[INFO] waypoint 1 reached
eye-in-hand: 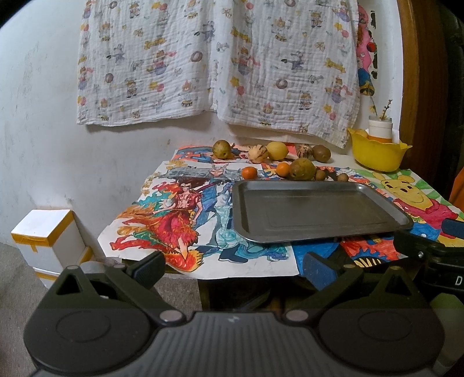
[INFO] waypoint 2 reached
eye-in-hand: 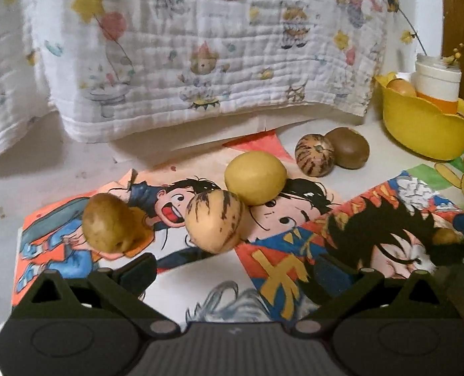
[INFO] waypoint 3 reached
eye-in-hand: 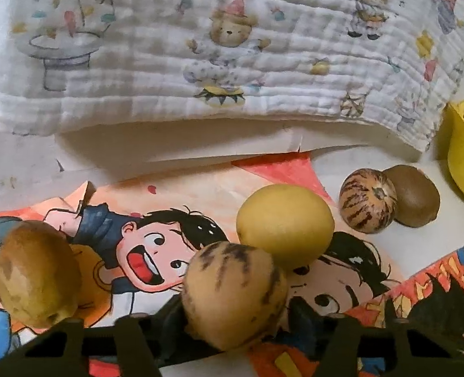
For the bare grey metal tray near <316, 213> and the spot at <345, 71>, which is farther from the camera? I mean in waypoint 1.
the spot at <345, 71>

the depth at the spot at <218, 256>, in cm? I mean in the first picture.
24.8 cm

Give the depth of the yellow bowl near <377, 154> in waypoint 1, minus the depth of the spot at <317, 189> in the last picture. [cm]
23.0 cm

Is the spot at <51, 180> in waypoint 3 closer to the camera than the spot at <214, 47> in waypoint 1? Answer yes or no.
yes

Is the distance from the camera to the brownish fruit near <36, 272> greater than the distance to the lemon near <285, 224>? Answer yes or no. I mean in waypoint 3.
no

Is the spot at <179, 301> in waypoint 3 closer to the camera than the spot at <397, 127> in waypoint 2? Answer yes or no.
yes

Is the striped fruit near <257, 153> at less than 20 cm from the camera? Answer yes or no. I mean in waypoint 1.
no

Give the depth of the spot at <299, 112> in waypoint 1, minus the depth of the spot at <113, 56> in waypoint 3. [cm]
46.9 cm

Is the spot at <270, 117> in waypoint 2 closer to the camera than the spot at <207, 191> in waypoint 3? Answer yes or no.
no

